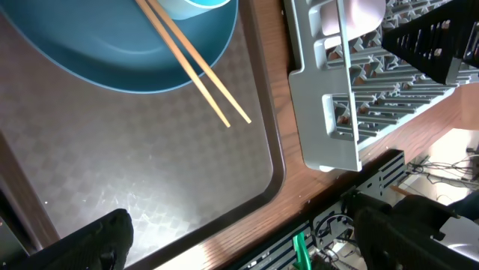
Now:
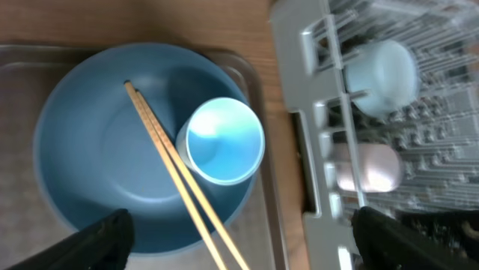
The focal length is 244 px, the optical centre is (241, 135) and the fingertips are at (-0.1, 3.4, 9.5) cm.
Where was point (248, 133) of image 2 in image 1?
out of view
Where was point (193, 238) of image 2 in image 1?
[180, 81]
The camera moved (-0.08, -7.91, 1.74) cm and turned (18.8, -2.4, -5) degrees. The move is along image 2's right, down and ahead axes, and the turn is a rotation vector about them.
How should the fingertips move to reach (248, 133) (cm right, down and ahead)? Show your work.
Same point in image 1: out of view, so can't triangulate
Depth by eye ≈ 24.7 cm
Right of the camera = (x − centre x) × depth / focal length = (248 − 241) × 24.7 / 244 = 0.7 cm
Down from the camera = (y − centre y) × depth / focal length = (133 − 135) × 24.7 / 244 = -0.2 cm
Offset = (right, down, depth) − fingertips = (0.7, -0.2, 24.7) − (-0.1, 3.4, 9.5) = (0.8, -3.6, 15.2) cm
If I closed now, would that point be between the fingertips? no
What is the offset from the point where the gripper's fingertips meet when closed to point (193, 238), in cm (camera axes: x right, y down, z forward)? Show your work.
Same point in image 1: (180, 81)
Lens distortion: small
Without the rotation = (180, 81) rotated by (-18.8, 2.4, 5) degrees = (193, 158)
Parallax in y = 158 − 238 = -80 px
Pixels from centre = 158 − 135 = 23 px
Depth = (focal length × move down − pixels from centre × move ahead) / parallax = (244 × (-7.91) − 23 × 1.74) / (-80) = (-1930.04 − 40.02) / (-80) = -1970.06 / (-80) = 24.6 cm
Right of the camera = (x − centre x) × depth / focal length = (193 − 241) × 24.6 / 244 = -4.8 cm
Down from the camera = (y − centre y) × depth / focal length = (238 − 135) × 24.6 / 244 = 10.4 cm
Offset = (right, down, depth) − fingertips = (-4.8, 10.4, 24.6) − (-0.1, 3.4, 9.5) = (-4.7, 7.0, 15.1) cm
If I closed now, would that point be between the fingertips? no
